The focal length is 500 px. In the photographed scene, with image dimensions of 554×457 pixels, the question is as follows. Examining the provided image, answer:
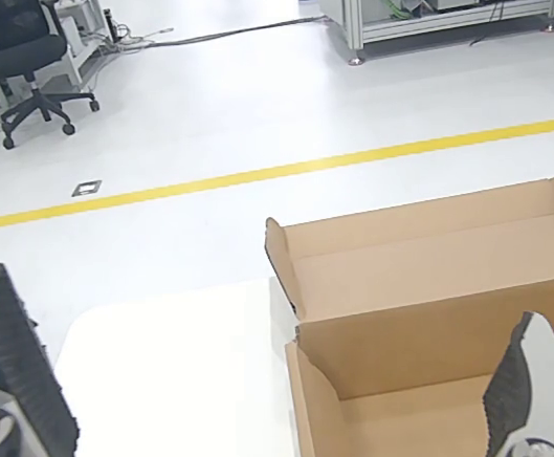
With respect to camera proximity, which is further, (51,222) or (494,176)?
(51,222)

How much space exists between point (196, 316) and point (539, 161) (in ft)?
5.946

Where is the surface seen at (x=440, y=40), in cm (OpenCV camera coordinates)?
(96.3, -110.4, 311.2)

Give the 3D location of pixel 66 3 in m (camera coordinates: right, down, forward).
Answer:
(-1.413, -1.504, 3.460)

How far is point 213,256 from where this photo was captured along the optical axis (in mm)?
1740

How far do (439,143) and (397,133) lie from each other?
0.201m

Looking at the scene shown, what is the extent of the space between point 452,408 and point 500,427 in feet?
0.840

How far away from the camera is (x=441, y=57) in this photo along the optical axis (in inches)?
114.48

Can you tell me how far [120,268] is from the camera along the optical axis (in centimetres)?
176.3

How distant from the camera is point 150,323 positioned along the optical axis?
470mm

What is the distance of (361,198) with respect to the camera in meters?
1.892

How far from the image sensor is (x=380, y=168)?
2042 mm

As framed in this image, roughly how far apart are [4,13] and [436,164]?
2491mm

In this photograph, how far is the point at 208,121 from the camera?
2724 millimetres

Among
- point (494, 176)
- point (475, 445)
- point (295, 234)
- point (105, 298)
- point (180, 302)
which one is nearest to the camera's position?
point (475, 445)

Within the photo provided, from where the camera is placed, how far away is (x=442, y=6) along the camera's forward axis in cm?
291.5

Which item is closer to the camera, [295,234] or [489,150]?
[295,234]

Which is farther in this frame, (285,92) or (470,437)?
(285,92)

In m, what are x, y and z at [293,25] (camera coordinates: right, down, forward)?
(0.119, -1.458, 3.809)

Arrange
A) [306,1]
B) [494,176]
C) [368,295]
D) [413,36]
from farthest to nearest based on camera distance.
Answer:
1. [306,1]
2. [413,36]
3. [494,176]
4. [368,295]

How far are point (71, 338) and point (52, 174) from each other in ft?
7.480

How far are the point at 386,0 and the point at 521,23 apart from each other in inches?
33.46

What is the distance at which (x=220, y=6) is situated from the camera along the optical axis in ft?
14.953
